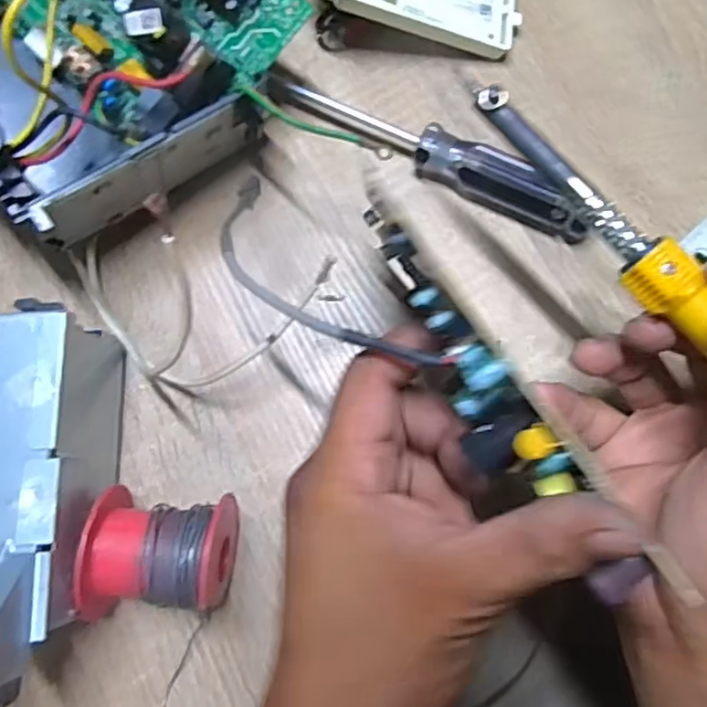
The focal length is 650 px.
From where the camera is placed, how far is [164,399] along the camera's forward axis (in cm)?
33.6

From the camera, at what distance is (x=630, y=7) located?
0.377 metres

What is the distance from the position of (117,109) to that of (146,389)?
0.486 ft

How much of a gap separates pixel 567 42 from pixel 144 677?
40.5cm

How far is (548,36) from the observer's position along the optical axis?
1.227 ft

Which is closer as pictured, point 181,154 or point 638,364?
point 638,364

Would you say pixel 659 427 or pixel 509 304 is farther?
pixel 509 304

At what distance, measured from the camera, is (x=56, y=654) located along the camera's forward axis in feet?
1.016

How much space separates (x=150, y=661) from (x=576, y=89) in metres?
0.373

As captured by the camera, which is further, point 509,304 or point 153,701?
point 509,304

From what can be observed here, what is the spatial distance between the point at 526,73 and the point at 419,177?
9.4cm

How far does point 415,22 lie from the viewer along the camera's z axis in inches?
14.03

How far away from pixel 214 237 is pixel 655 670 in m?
0.288

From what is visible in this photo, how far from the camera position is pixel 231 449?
1.084 feet

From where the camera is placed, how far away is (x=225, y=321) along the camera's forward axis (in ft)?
1.134

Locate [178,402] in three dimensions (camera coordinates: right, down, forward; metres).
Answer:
(-0.088, 0.022, 0.335)

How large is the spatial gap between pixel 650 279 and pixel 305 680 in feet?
0.610

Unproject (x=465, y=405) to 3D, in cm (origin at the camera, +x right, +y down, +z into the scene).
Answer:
(3.7, 1.5, 21.7)

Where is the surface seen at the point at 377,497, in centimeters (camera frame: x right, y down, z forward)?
(0.9, 4.7, 22.4)

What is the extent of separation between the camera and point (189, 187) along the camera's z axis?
35.6cm

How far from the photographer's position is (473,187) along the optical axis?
0.345m
